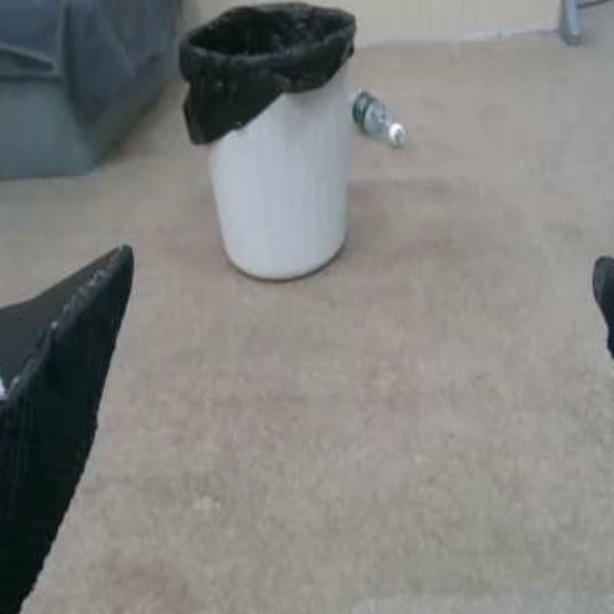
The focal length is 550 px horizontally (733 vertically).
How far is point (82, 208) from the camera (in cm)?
107.6
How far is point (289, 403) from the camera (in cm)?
65.0
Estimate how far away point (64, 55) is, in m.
1.080
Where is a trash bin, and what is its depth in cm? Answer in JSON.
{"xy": [261, 68], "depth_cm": 69.1}
